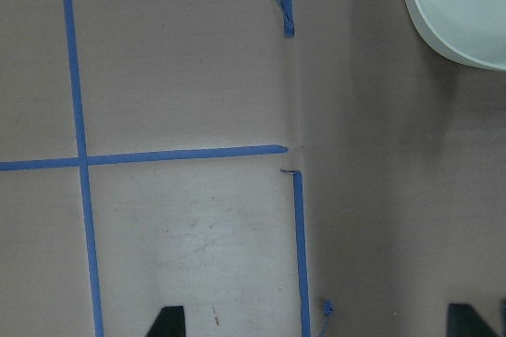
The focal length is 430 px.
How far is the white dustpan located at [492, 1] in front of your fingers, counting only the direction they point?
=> 0.326m
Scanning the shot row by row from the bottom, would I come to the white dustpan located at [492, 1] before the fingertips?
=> no
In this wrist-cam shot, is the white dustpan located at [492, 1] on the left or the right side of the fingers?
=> right
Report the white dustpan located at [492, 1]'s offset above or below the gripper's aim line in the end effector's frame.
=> 0.193m up
